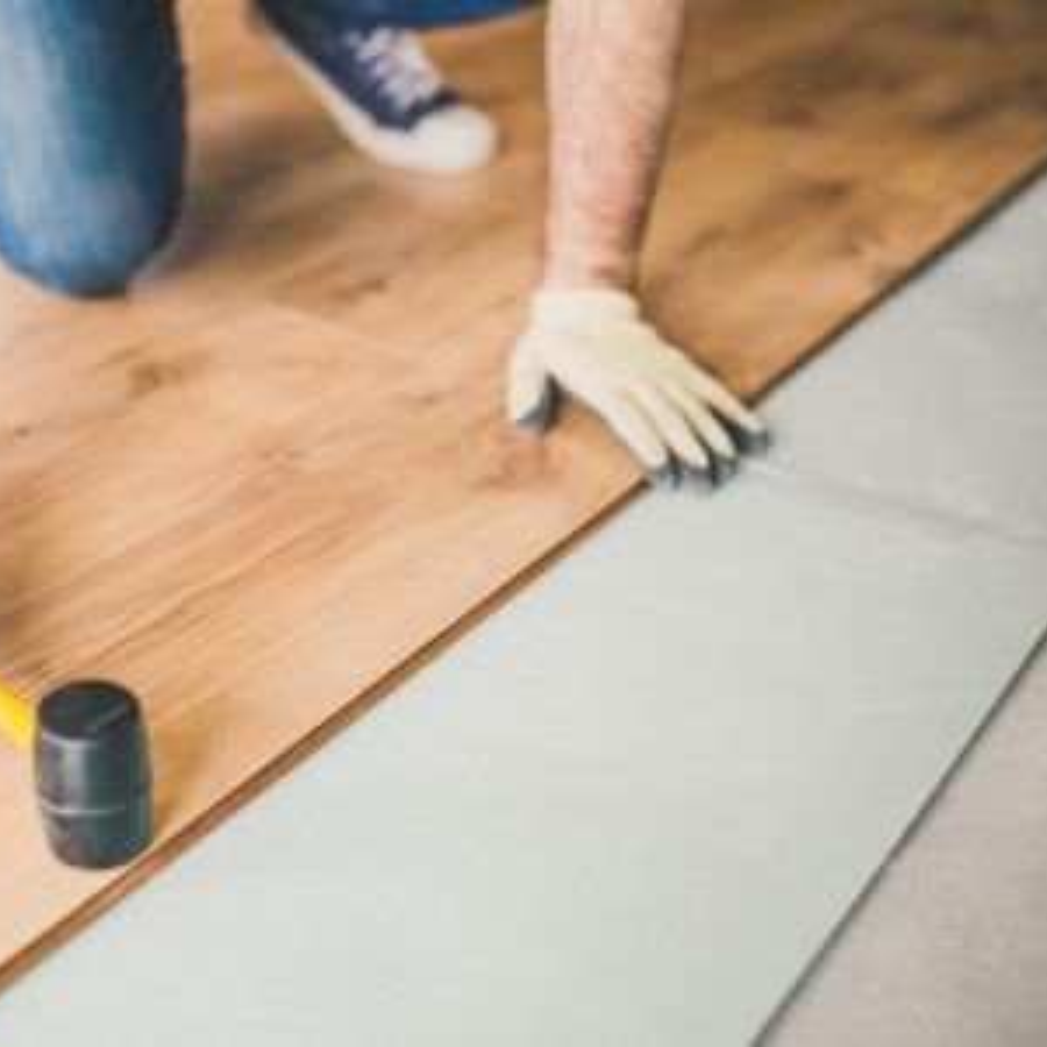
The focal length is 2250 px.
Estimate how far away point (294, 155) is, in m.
2.157
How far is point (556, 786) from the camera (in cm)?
128.1
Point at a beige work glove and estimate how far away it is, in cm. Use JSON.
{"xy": [629, 385], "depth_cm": 158.3}
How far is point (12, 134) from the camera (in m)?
1.799
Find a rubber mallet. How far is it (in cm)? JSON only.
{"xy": [54, 738], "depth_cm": 116.2}
